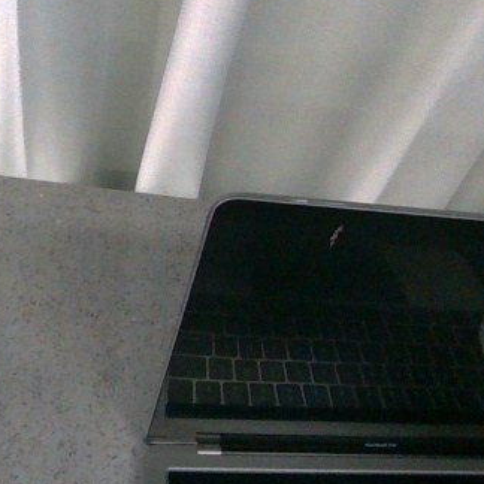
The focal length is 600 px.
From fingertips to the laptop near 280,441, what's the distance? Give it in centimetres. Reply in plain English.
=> The distance from the fingertips to the laptop near 280,441 is 29.7 cm.
